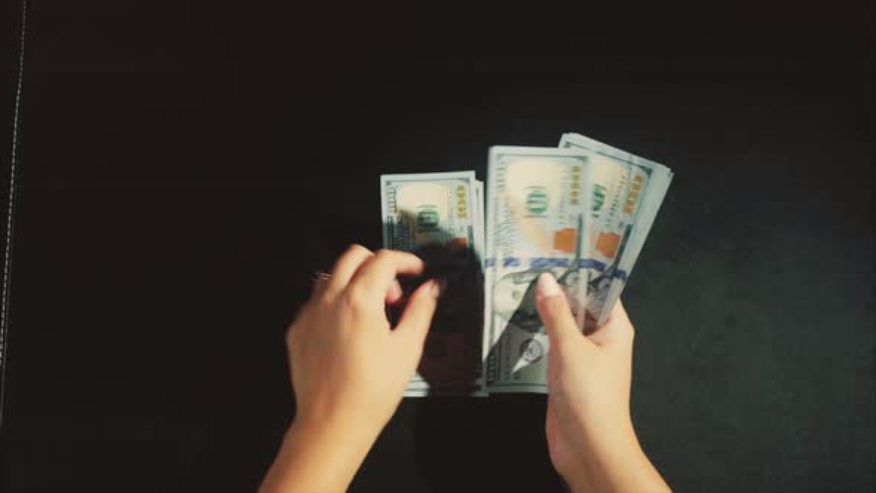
Operator: Quick one: depth of the spot at (450, 247)? [centimetres]
Robot: Looks like 39.4 centimeters.
Operator: Please estimate how far the spot at (450, 247) lies from the hundred dollar bill seen at (529, 251). [centimetres]
Robot: Estimated: 5.2 centimeters.
Operator: Can you tell how far the hundred dollar bill seen at (529, 251) is from the camera? [centimetres]
Robot: 37.8 centimeters from the camera.
Operator: Please report the distance between the lens and the spot at (214, 271). [centimetres]
Robot: The depth is 40.6 centimeters.
Operator: how far the spot at (214, 271) from the spot at (410, 31)
[centimetres]
Robot: Somewhere around 21.2 centimeters.
Operator: Looking at this photo, what's the depth of the spot at (410, 31)? [centimetres]
Robot: 41.6 centimeters.
Operator: So is the spot at (833, 352) further from the camera than 18 centimeters, would you say?
Robot: yep
